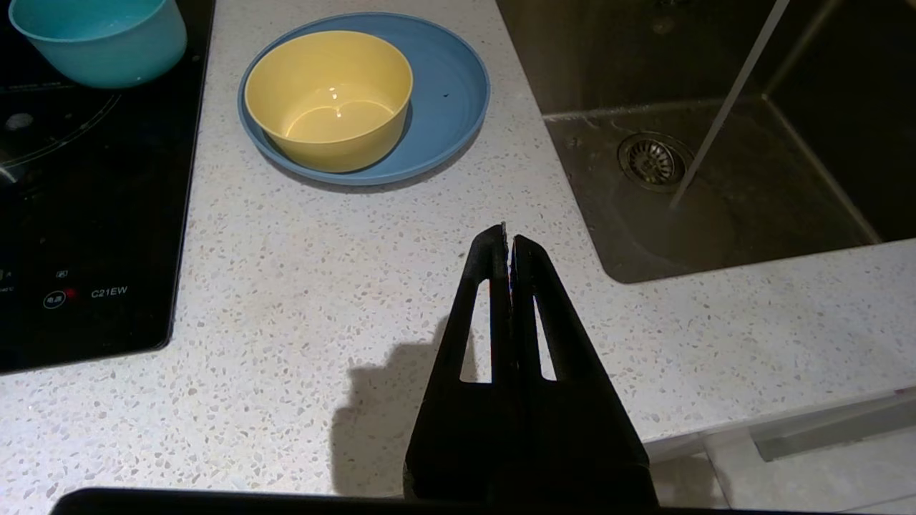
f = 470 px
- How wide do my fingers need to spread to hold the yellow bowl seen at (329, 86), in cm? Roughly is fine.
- 12 centimetres.
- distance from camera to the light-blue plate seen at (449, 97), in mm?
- 382 millimetres.
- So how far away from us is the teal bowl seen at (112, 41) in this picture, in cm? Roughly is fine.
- 34 centimetres.
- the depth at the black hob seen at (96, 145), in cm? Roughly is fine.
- 35 centimetres.
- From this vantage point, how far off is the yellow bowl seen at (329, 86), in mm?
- 374 millimetres.
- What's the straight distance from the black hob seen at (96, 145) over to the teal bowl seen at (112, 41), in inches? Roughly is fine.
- 3 inches.
